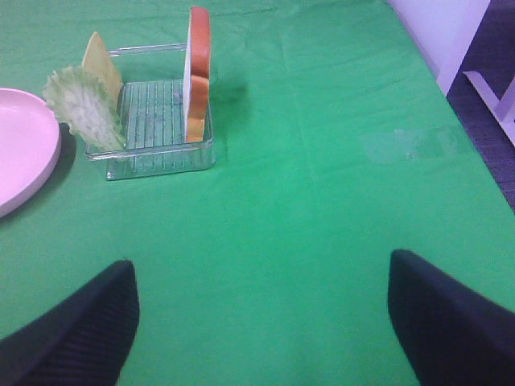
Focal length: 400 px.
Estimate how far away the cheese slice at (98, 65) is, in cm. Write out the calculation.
Real span ≈ 8.0 cm
Opposite edges: (88, 45), (117, 100)
Span in pixels = √((117 − 88)² + (100 − 45)²) = 62 px
Depth = focal length × real span / span in pixels = 400 × 8.0 / 62 = 51.6 cm
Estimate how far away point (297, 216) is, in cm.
41.8
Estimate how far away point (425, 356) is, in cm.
10.0
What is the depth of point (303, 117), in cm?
51.5
